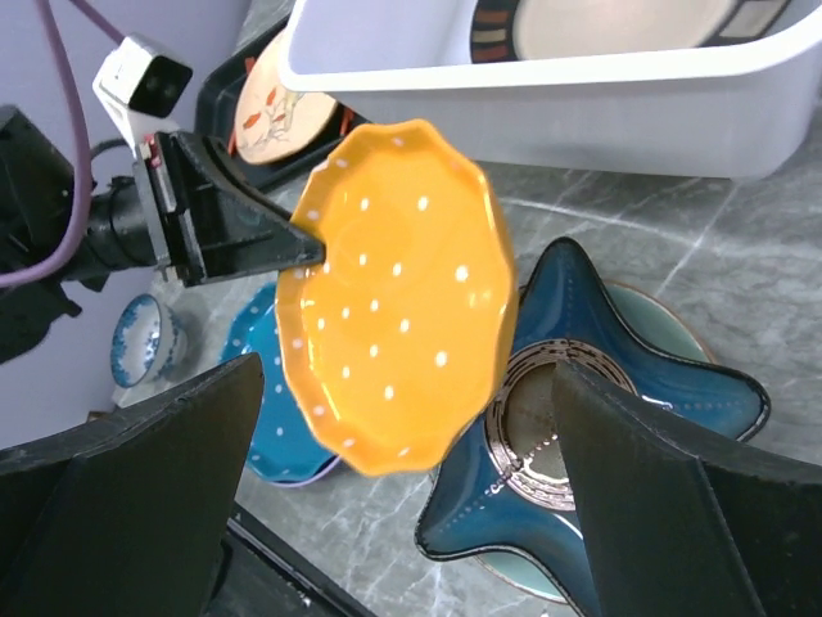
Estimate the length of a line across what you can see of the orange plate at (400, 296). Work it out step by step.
Actual size ≈ 18.6 cm
Opposite edges: (383, 125), (410, 471)
Size in the image = √((410 − 383)² + (471 − 125)²) = 347 px
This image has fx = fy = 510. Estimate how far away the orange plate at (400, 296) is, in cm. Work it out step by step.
Distance = focal length × actual size / size in the image = 510 × 18.6 / 347 = 27.3 cm
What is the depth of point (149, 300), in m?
0.637
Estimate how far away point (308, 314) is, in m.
0.349
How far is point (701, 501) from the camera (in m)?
0.068
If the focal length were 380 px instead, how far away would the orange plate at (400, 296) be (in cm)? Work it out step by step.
Distance = focal length × actual size / size in the image = 380 × 18.6 / 347 = 20.4 cm
